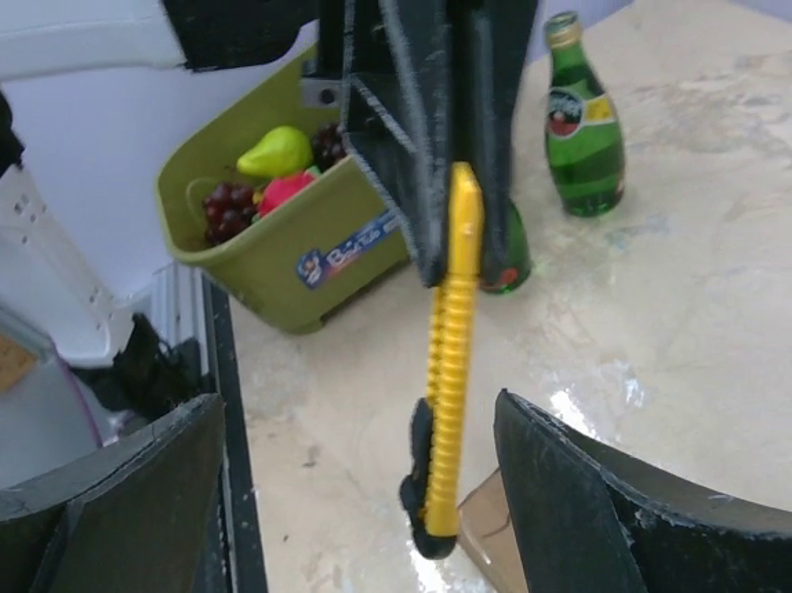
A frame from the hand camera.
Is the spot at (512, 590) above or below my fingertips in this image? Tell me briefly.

The spot at (512, 590) appears below the fingertips in the image.

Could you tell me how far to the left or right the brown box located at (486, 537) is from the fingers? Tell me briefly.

Roughly 3 inches right for the brown box located at (486, 537).

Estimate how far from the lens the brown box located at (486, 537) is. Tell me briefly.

Estimated at 13 inches.

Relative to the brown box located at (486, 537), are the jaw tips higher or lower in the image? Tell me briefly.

The jaw tips are higher in the image.

